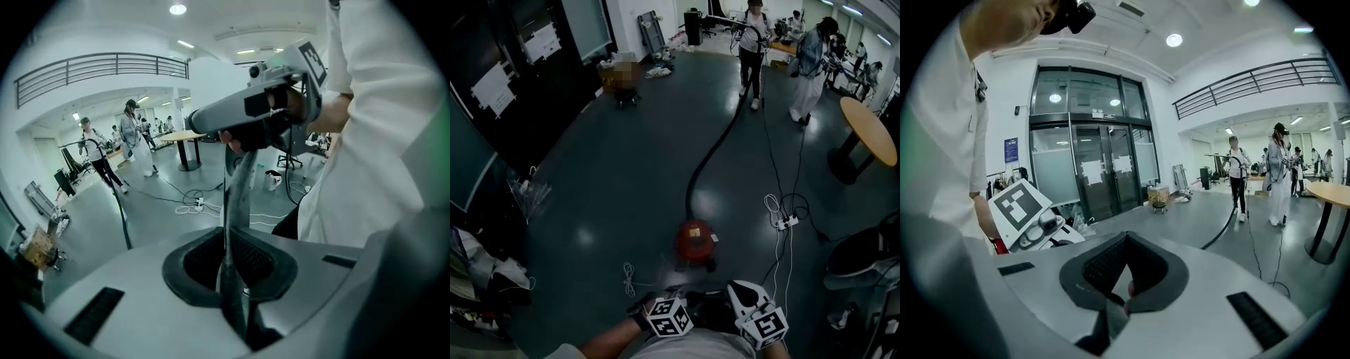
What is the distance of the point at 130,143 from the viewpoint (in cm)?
158.4

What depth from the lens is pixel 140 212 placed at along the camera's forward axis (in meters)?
1.277

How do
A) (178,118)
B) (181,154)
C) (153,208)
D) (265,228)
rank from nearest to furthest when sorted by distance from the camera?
(265,228) → (153,208) → (181,154) → (178,118)

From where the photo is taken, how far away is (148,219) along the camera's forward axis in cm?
119.0

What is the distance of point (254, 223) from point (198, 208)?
29.21 inches

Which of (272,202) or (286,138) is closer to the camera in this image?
(286,138)

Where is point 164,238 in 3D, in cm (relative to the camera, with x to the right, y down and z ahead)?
(-68.9, 68.4, 98.4)

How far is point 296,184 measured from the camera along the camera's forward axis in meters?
1.843

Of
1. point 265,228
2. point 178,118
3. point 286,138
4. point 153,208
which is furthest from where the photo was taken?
point 178,118

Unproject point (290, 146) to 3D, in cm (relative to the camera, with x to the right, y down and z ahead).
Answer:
(11.3, -5.5, 16.8)

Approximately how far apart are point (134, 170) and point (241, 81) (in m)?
4.759

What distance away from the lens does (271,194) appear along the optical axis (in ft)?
5.264

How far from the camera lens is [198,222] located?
119.6 centimetres

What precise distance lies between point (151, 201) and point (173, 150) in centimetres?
268.3

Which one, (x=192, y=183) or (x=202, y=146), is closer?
(x=192, y=183)

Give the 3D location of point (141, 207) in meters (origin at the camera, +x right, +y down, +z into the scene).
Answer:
(-1.296, 0.470, 1.343)

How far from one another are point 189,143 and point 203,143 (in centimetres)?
62.4

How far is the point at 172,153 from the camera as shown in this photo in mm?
3392

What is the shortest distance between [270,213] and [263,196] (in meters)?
0.333

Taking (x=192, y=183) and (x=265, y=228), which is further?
(x=192, y=183)

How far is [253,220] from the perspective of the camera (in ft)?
3.990

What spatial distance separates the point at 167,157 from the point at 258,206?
3.032 metres

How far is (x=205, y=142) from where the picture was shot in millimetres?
4332
